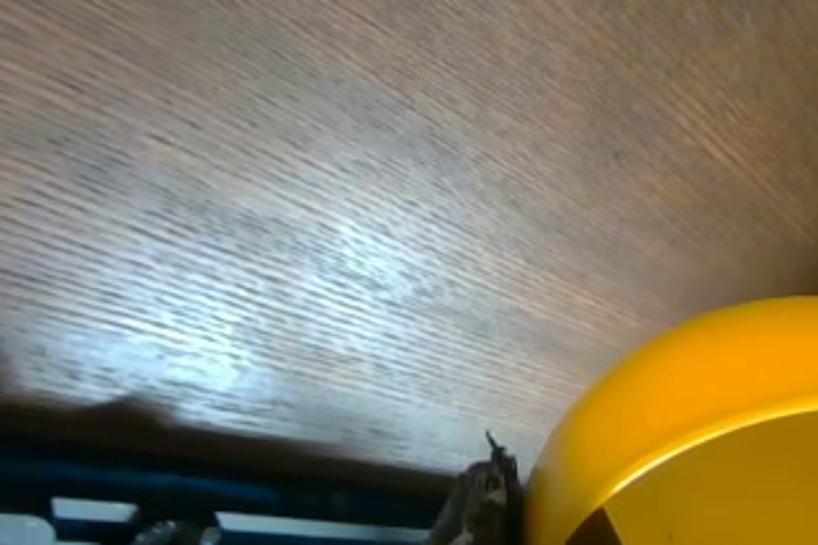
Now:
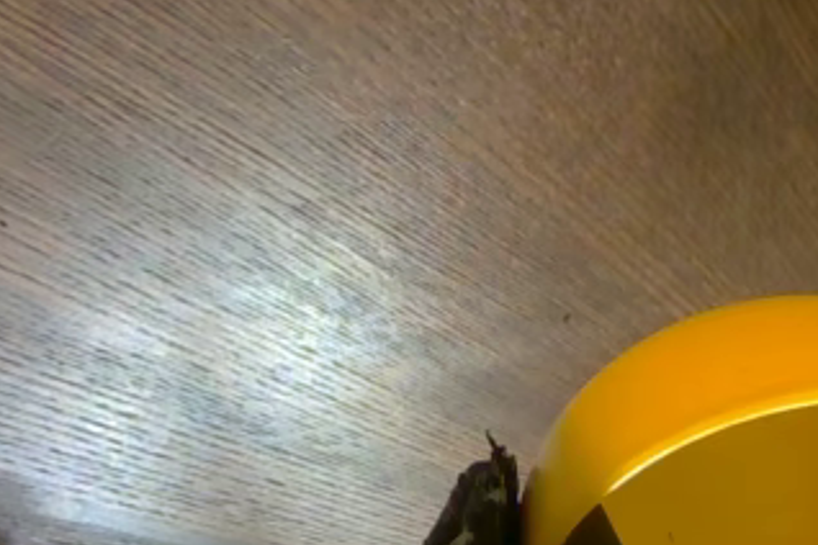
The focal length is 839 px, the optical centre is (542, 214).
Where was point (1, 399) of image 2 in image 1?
[171, 270]
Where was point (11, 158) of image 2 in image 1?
[172, 40]
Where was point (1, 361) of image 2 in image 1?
[170, 233]
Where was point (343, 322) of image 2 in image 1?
[437, 174]
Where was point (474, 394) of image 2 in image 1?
[547, 235]
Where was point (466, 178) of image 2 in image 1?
[528, 27]
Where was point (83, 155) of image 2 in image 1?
[227, 33]
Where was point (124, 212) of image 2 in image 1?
[261, 83]
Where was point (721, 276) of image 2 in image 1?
[740, 104]
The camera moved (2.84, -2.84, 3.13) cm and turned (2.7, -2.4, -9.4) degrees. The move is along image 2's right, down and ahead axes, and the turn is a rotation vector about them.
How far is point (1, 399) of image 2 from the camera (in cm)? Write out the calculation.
Match in image 1: (171, 270)
Lens distortion: small
Corrected for the turn = (171, 270) rotated by (-2.7, 2.4, 9.4) degrees = (204, 251)
Parallax in x = 204 - 1 = 203 px
Pixels from centre = 204 - 542 = -338 px
Depth = (focal length * move right - pixels from centre * move ahead) / parallax = (839 * 2.84 - (-338) * 3.13) / 203 = (2382.76 - (-1057.94)) / 203 = 3440.7 / 203 = 16.9 cm
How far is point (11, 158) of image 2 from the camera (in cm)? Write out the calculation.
Match in image 1: (172, 40)
Lens distortion: small
Corrected for the turn = (172, 40) rotated by (-2.7, 2.4, 9.4) degrees = (246, 30)
Parallax in x = 246 - 11 = 235 px
Pixels from centre = 246 - 542 = -296 px
Depth = (focal length * move right - pixels from centre * move ahead) / parallax = (839 * 2.84 - (-296) * 3.13) / 235 = (2382.76 - (-926.48)) / 235 = 3309.24 / 235 = 14.1 cm
